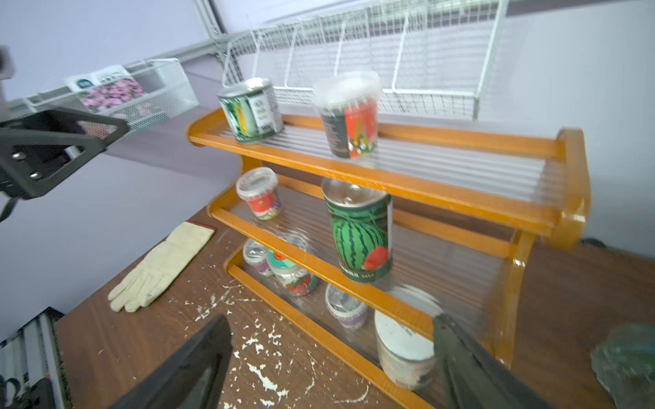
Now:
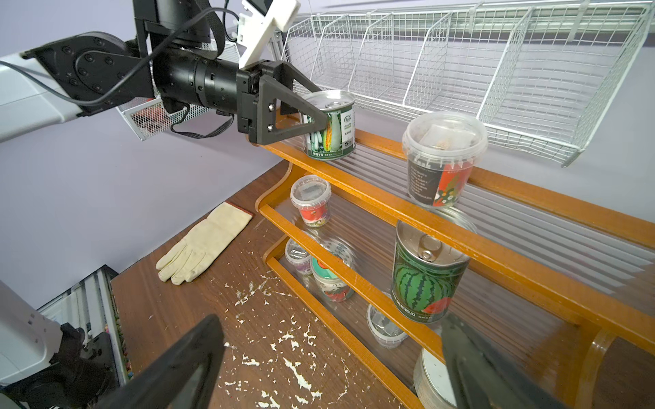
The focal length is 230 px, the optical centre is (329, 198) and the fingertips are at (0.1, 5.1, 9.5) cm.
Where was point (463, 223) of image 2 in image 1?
[378, 167]
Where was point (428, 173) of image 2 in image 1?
[336, 123]
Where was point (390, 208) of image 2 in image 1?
[312, 166]
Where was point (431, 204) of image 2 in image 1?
[349, 157]
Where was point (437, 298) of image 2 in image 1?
[370, 248]
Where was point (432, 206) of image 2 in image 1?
[351, 159]
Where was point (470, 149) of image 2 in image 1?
[363, 90]
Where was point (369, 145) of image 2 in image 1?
[301, 125]
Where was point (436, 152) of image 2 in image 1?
[336, 98]
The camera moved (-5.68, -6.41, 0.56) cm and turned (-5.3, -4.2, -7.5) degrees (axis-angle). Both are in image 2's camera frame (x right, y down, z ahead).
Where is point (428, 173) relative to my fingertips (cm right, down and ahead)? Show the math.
Match in image 1: (336, 123)
Lens distortion: small
With the camera's turn undone = (336, 123) rotated by (5.3, 4.2, 7.5) degrees = (365, 101)
Disparity in y = 101 - 173 = -72 px
Pixels from centre = 101 - 198 = -97 px
Depth = (focal length × move down - pixels from centre × move ahead) / disparity = (230 × (-6.41) - (-97) × 0.56) / (-72) = (-1474.3 - (-54.32)) / (-72) = -1419.98 / (-72) = 19.7 cm
Right of the camera ≈ 8.6 cm
Down from the camera ≈ -2.0 cm
Offset = (right, down, depth) - fingertips = (8.6, -2.0, 19.7) - (0.1, 5.1, 9.5) = (8.5, -7.1, 10.2) cm
If I closed now, would that point be between the fingertips? no
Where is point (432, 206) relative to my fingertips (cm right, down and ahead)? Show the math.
Match in image 1: (351, 159)
Lens distortion: small
With the camera's turn undone = (351, 159) rotated by (5.3, 4.2, 7.5) degrees = (375, 141)
Disparity in y = 141 - 206 = -65 px
Pixels from centre = 141 - 198 = -57 px
Depth = (focal length × move down - pixels from centre × move ahead) / disparity = (230 × (-6.41) - (-57) × 0.56) / (-65) = (-1474.3 - (-31.92)) / (-65) = -1442.38 / (-65) = 22.2 cm
Right of the camera = (x - centre x) × depth / focal length = (432 - 329) × 22.2 / 230 = 9.9 cm
Down from the camera = (y - centre y) × depth / focal length = (206 - 198) × 22.2 / 230 = 0.8 cm
Offset = (right, down, depth) - fingertips = (9.9, 0.8, 22.2) - (0.1, 5.1, 9.5) = (9.8, -4.3, 12.7) cm
If I closed now, would that point be between the fingertips? no
